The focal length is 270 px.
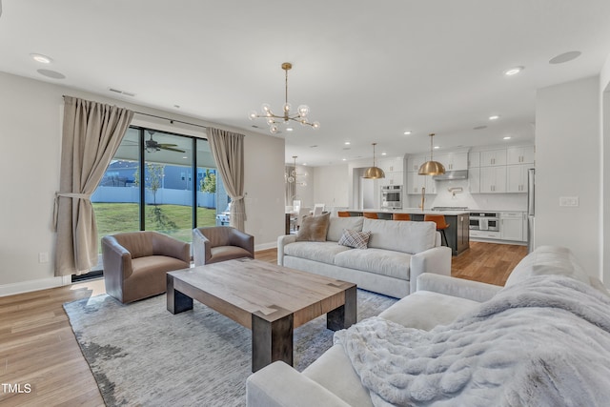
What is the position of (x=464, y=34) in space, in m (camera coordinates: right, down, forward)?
(1.48, -1.56, 2.50)

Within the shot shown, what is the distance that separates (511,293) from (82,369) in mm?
2578

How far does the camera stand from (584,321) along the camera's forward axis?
77cm

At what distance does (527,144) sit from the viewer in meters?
6.81

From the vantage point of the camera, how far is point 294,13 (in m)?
2.23

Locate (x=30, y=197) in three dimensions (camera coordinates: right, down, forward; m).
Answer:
(-3.47, -0.07, 3.42)

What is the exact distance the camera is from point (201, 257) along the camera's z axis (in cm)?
370

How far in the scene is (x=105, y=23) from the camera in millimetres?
2359

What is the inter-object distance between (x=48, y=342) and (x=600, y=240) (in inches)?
224

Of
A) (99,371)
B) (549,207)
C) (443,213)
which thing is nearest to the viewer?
(99,371)

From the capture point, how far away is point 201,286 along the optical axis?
7.51 ft

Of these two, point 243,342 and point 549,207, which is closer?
point 243,342

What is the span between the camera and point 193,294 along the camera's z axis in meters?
2.34

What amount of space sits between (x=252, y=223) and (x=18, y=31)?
4298 mm

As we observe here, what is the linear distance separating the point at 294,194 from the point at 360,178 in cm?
273

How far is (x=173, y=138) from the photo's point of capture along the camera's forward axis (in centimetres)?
499

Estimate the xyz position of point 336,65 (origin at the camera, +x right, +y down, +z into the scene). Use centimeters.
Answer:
(36, -157, 307)

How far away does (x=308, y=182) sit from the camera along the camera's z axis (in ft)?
38.7

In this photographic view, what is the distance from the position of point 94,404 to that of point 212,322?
1.03 metres

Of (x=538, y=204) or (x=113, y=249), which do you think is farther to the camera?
(x=538, y=204)

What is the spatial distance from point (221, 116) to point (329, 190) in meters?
7.13

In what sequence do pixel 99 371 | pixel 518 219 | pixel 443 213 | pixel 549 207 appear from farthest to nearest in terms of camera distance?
pixel 518 219, pixel 443 213, pixel 549 207, pixel 99 371

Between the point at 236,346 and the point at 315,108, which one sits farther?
the point at 315,108
